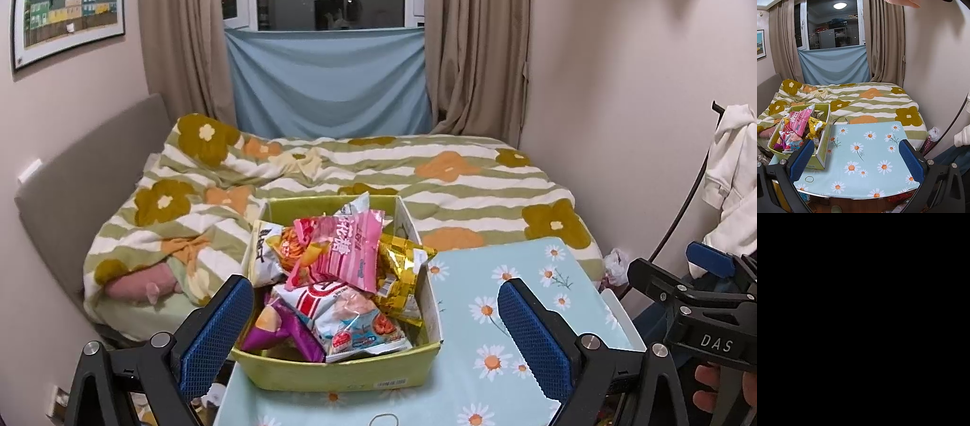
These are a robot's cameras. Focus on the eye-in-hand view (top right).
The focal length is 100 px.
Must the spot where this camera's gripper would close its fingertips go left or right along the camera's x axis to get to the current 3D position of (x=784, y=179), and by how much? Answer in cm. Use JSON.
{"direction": "left", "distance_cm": 4.4}

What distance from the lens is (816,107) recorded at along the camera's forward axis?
19.72 inches

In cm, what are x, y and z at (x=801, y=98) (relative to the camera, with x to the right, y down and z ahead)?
(-76.8, -10.5, 108.5)

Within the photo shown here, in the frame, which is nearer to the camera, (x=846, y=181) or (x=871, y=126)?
(x=846, y=181)

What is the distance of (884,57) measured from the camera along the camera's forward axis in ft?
4.311

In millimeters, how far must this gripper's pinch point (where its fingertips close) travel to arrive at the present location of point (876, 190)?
288

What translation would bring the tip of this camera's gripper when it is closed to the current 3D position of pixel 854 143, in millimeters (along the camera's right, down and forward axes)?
(-33, 128, 313)

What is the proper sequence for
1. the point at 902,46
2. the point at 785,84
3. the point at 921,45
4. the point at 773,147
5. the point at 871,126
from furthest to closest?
the point at 902,46, the point at 785,84, the point at 921,45, the point at 871,126, the point at 773,147

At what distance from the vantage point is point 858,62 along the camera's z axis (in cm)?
154.3

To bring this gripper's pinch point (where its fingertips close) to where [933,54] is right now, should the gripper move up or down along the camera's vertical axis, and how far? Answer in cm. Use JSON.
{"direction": "up", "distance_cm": 57.9}

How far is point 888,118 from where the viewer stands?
0.846m

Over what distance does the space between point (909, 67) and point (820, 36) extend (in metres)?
1.466

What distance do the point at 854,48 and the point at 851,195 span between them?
1.689 metres

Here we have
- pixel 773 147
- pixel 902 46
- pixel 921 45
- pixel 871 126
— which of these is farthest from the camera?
pixel 902 46

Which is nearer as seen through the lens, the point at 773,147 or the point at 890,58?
the point at 773,147

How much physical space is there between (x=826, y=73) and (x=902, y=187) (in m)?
1.756

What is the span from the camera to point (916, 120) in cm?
78.7

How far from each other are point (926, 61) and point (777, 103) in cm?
183.1

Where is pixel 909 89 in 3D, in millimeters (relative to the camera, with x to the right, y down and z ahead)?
(684, -250, 1366)

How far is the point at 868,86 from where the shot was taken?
127.5cm

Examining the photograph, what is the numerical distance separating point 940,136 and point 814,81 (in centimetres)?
198.2

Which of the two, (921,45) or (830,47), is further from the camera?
(830,47)

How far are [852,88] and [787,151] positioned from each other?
110.0 cm

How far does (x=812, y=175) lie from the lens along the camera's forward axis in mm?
290

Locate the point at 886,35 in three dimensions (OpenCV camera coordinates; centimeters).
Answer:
(34.0, -99.2, 112.3)

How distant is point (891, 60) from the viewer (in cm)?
138.7

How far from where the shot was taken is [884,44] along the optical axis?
1.195 m
